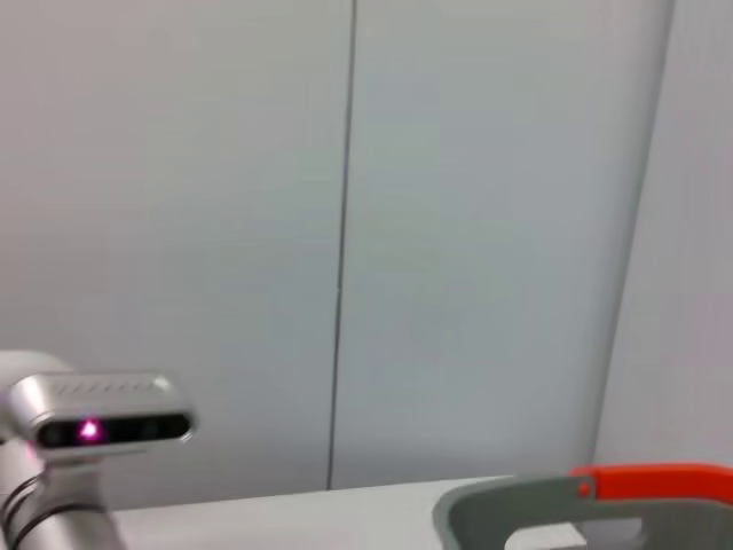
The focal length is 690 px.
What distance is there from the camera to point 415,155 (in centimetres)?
74.6

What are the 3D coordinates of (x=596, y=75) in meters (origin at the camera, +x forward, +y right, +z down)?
(0.765, 0.243, -0.223)

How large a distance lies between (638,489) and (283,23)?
1.710 feet

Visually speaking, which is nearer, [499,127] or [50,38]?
[50,38]

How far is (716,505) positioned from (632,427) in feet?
1.039

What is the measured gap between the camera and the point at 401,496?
76.4 cm

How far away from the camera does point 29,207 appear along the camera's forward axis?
687 millimetres

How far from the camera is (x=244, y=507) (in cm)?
72.8

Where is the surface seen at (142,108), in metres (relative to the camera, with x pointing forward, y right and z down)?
(0.678, -0.224, -0.166)

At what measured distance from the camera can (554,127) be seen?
2.528 ft

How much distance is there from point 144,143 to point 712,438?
63.7 centimetres

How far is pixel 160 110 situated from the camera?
0.682 metres

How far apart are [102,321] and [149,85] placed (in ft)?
0.811

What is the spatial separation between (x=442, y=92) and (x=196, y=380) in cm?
41.1

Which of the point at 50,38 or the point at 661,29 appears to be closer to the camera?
the point at 50,38

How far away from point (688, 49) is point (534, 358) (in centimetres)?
37.8

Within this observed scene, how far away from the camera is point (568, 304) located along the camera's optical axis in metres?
0.831

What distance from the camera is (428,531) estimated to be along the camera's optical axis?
708mm

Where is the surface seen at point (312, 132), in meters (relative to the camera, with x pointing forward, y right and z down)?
(0.716, -0.064, -0.151)

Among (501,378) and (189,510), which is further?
(501,378)

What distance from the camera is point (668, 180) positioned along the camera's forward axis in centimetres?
76.7
